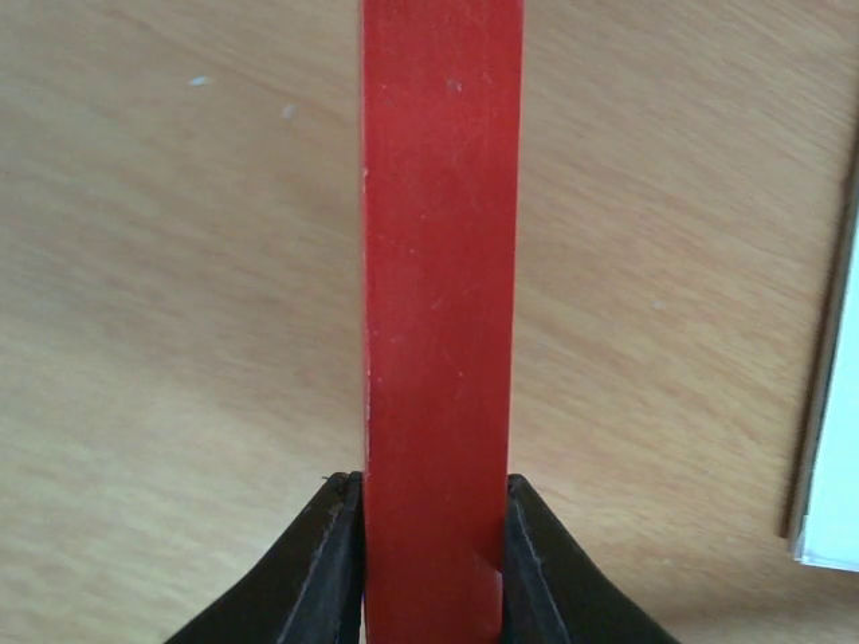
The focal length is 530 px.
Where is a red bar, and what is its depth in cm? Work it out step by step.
Pixel: (443, 59)
Endpoints: (365, 321), (510, 321)
Size in the image = 510 - 365 = 145 px
Physical size ≈ 1.9 cm
Distance from the camera = focal length · physical size / size in the image = 530 · 1.9 / 145 = 6.9 cm
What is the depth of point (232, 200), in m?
0.151
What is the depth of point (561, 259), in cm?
16.7
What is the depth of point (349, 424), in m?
0.158
